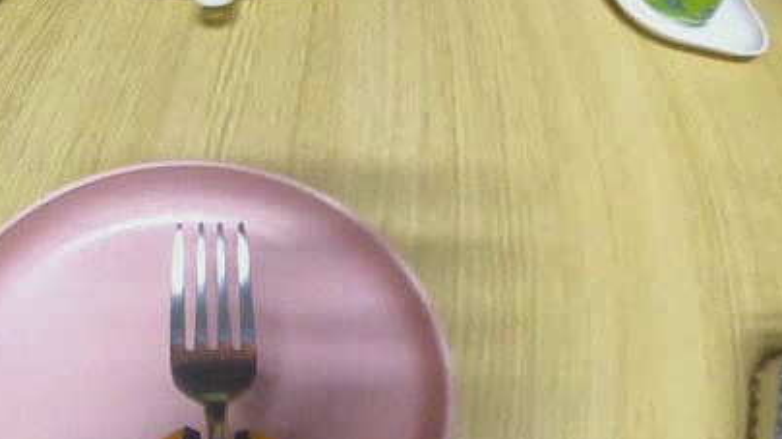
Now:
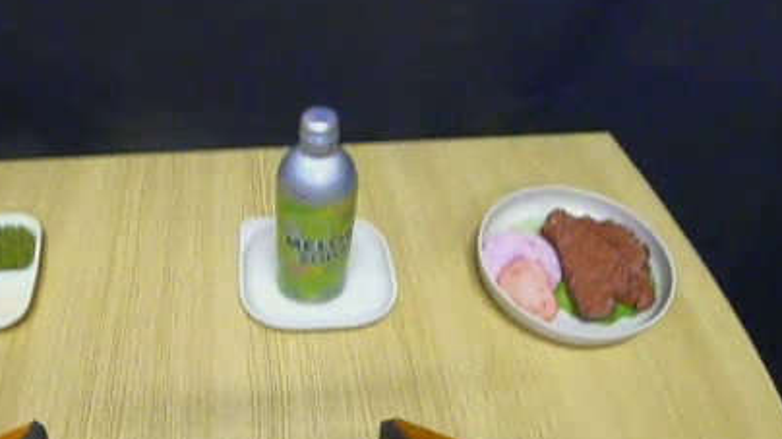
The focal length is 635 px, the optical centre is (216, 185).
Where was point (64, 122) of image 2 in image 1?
out of view
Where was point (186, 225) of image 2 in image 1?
out of view
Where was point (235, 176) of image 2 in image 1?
out of view
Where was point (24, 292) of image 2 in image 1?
out of view
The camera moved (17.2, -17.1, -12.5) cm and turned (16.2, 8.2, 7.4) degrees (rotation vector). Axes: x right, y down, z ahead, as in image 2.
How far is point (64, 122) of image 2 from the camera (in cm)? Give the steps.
Match in image 1: out of view, so can't triangulate
Estimated depth ≈ 82.2 cm
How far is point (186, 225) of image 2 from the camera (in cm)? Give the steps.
Match in image 1: out of view, so can't triangulate
Estimated depth ≈ 62.4 cm
